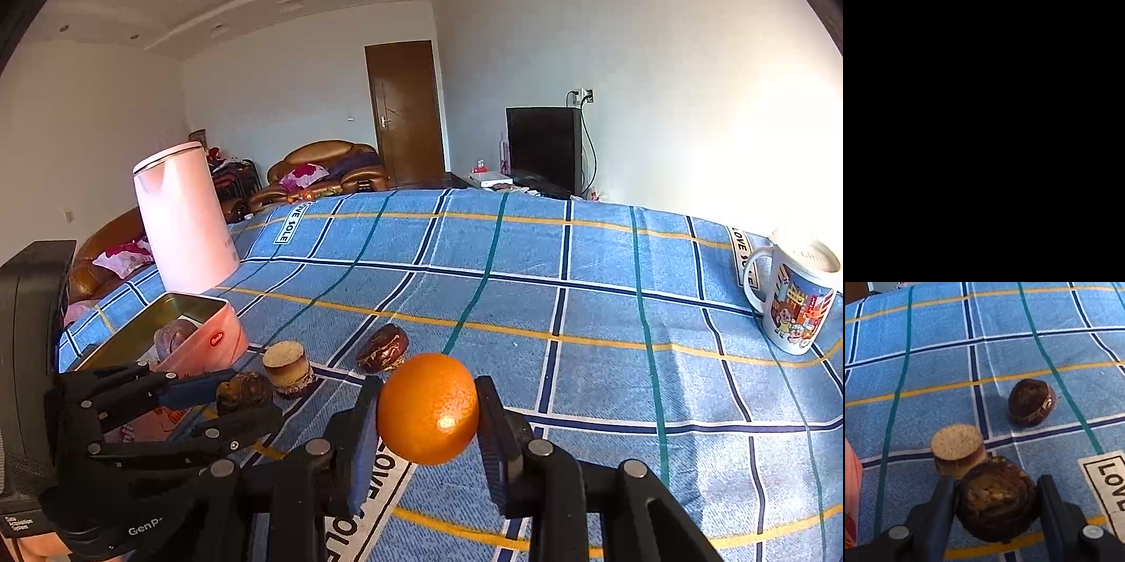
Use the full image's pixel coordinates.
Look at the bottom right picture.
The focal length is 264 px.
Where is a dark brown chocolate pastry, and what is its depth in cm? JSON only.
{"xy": [997, 498], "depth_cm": 10.2}
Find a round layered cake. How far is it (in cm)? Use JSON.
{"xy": [957, 448], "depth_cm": 15.4}
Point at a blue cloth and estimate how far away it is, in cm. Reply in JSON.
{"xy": [1046, 336], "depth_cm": 31.1}
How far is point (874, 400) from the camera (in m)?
0.241
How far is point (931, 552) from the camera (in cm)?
7.3
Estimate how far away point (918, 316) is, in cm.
31.9
